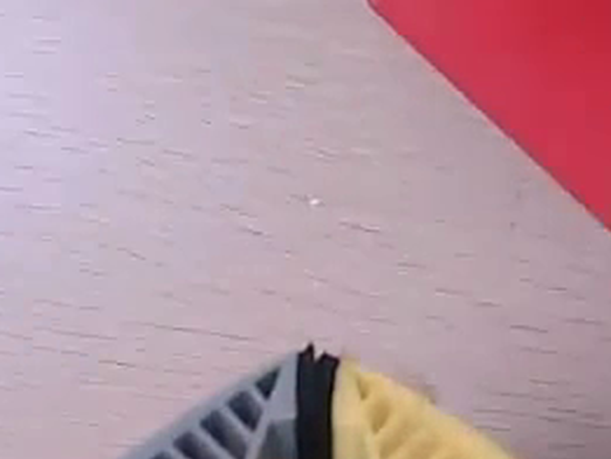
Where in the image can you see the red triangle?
(551, 22)

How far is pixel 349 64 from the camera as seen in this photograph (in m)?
0.20

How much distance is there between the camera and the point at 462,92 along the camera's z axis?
0.651 ft

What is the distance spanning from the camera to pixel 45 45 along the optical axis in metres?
0.20

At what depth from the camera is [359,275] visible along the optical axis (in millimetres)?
217

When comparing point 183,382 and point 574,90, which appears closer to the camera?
point 574,90

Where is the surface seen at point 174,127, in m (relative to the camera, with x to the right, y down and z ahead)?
(-0.025, -0.019, 0.205)

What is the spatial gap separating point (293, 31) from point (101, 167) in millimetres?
47

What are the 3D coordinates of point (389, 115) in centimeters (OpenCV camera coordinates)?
(1.6, -2.2, 20.1)

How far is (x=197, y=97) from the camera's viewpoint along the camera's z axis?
7.95 inches

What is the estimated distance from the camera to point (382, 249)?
21.4 centimetres

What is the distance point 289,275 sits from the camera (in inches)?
8.58

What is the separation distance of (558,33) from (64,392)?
0.13m

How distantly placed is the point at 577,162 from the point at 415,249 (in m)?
0.04

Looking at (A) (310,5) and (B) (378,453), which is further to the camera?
(A) (310,5)

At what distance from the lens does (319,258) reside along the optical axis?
216mm

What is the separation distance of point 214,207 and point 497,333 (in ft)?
0.21
